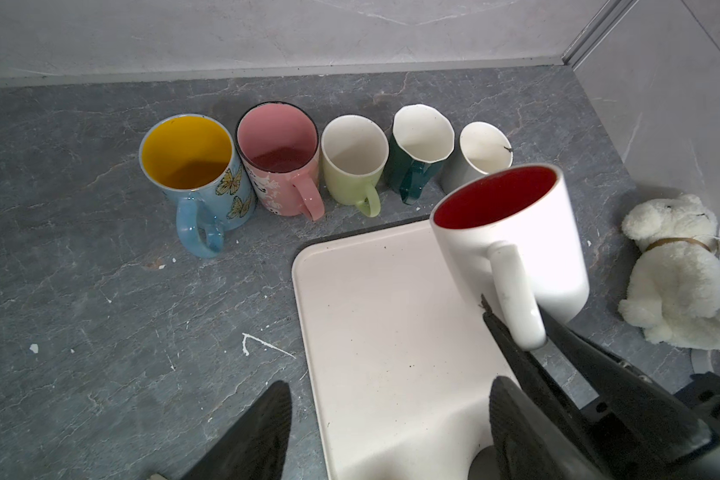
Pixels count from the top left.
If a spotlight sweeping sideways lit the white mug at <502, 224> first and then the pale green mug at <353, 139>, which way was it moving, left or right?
left
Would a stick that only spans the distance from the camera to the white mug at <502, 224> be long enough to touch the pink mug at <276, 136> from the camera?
no
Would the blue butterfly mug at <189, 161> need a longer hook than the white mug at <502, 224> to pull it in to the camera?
yes
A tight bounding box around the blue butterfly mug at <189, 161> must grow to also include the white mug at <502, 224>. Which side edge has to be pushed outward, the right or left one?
right
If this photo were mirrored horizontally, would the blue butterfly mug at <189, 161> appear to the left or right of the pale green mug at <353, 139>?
right
